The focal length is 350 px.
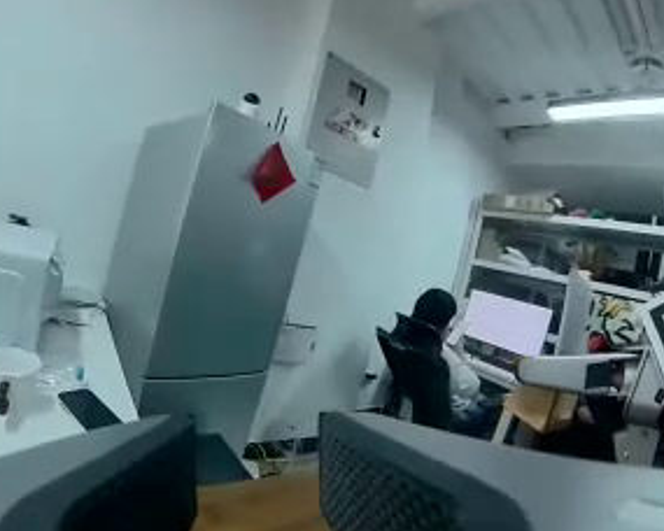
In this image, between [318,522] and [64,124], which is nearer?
[318,522]

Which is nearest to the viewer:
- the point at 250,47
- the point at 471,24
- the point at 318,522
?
the point at 318,522

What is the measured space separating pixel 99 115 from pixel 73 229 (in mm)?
501

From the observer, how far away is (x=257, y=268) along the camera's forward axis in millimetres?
1180

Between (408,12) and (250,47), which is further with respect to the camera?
(408,12)

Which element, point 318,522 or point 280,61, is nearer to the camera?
point 318,522

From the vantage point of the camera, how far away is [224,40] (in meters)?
1.49

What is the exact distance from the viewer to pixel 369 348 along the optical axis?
2.28m

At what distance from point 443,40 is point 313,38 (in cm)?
137.2

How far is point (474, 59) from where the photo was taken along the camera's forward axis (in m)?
2.66

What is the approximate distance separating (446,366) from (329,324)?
25.85 inches

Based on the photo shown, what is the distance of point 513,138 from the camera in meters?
3.53

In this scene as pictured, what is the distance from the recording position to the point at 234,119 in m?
0.98

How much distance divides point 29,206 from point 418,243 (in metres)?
2.34

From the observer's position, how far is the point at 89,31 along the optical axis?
1.07 metres

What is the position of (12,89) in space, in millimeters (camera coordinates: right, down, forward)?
(-1212, -705, 920)

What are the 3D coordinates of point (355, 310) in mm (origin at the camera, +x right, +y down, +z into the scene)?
(141, 270, 2117)

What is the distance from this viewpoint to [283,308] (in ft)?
4.35

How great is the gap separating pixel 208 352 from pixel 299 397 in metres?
0.99

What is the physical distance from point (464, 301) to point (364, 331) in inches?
46.69

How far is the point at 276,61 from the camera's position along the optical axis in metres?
1.69

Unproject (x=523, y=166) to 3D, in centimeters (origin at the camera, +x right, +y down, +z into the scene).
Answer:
(200.6, -99.3, 351.3)

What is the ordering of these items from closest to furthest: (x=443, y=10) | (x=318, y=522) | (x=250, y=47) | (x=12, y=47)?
1. (x=318, y=522)
2. (x=12, y=47)
3. (x=250, y=47)
4. (x=443, y=10)
